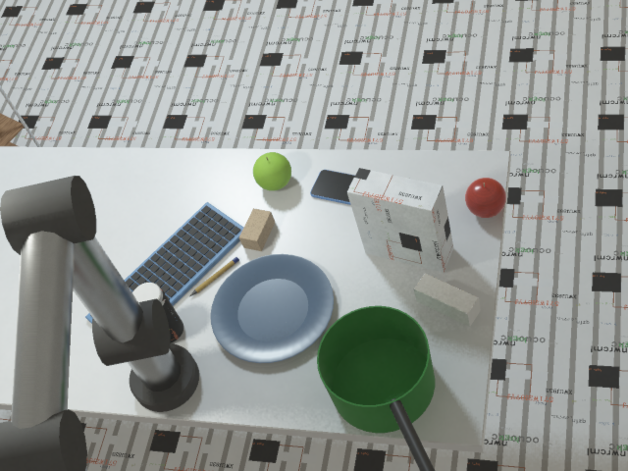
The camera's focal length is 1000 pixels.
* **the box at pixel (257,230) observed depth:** 2.1 m
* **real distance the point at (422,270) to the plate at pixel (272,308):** 0.3 m
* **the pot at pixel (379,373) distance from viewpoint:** 1.9 m
